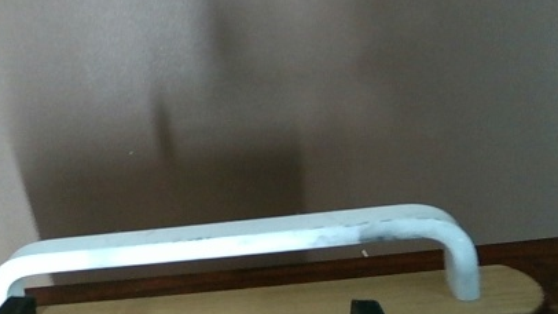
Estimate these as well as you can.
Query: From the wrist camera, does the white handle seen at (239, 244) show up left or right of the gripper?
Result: Right.
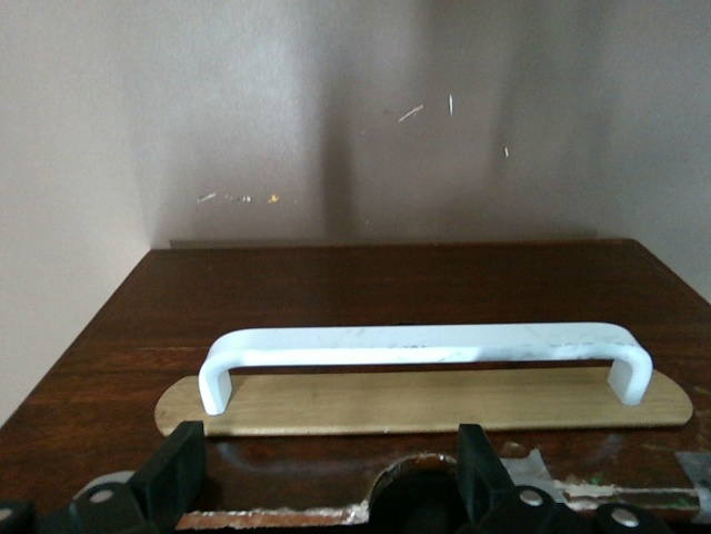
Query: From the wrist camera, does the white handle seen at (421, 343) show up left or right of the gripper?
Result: Right.
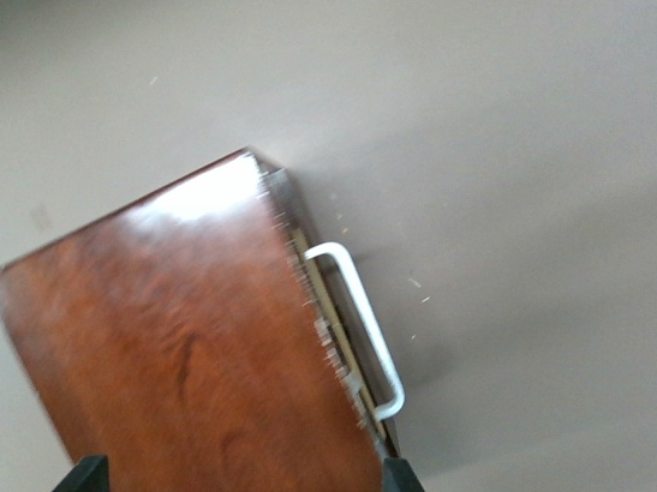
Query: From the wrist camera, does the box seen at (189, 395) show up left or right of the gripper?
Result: Left.
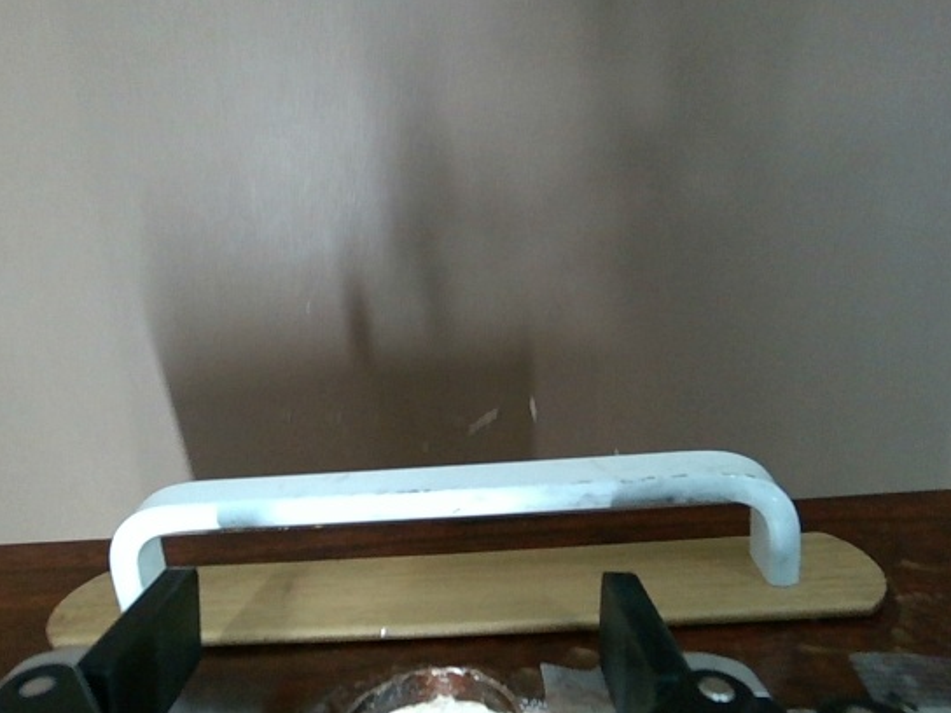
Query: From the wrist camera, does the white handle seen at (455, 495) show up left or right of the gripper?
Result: Right.
